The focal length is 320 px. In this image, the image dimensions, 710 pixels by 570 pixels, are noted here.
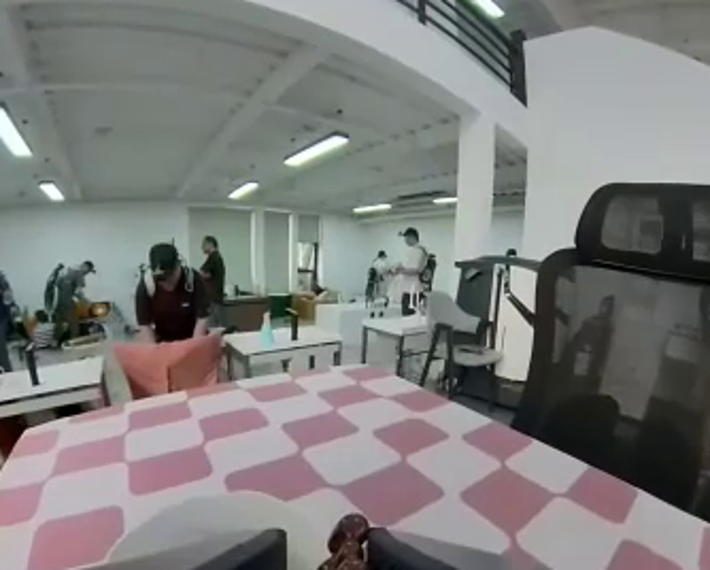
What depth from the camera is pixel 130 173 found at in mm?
4763

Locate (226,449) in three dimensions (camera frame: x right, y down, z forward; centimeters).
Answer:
(-14.3, 17.7, 30.5)

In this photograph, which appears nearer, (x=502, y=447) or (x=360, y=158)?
(x=502, y=447)

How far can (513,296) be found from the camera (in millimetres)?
2212

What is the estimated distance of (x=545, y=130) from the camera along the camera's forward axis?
11.024 ft

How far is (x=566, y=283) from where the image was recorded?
0.64 m

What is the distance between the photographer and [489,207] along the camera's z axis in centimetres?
300.6

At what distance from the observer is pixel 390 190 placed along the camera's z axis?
6489 mm

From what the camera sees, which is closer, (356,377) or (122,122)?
(356,377)

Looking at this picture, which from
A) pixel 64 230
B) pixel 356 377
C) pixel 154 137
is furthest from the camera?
pixel 64 230

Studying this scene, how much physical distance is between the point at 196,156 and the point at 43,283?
3925 mm

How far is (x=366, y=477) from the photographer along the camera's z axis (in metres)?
0.27

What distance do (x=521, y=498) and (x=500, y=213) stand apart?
273.37 inches

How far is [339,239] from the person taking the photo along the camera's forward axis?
7052 millimetres

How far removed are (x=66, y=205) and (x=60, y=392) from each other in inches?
232.47

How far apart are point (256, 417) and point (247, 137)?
14.656ft

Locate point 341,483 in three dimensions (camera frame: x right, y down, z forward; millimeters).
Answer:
(-11, 184, 262)
